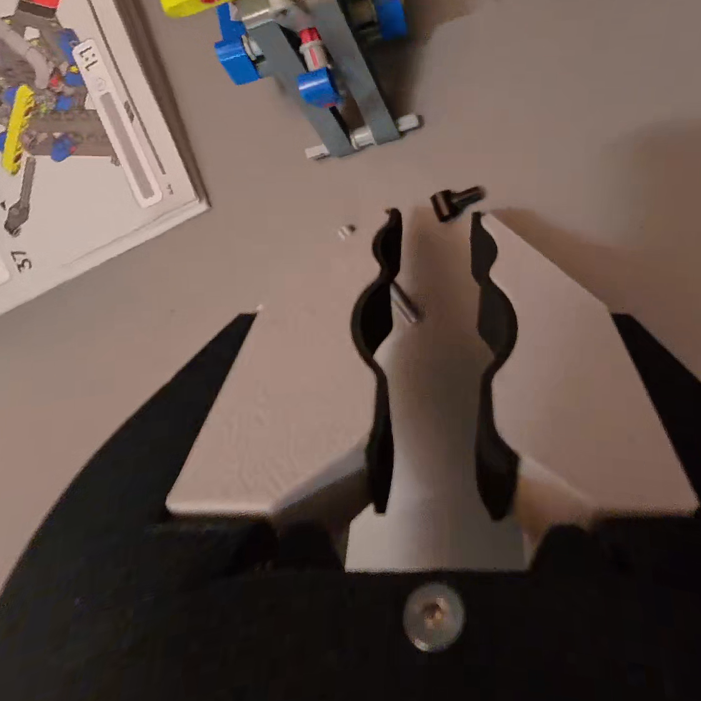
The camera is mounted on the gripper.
Q1. Depth check: which is nearer the camera, the point at x=668, y=484 or the point at x=70, y=178?
A1. the point at x=668, y=484

Q2. Please tell me the depth of the point at x=9, y=420 as seen from the camera. Measure in m.
A2. about 0.217m

Q3. the point at x=3, y=140 vs the point at x=433, y=265, which is further away
A3. the point at x=3, y=140

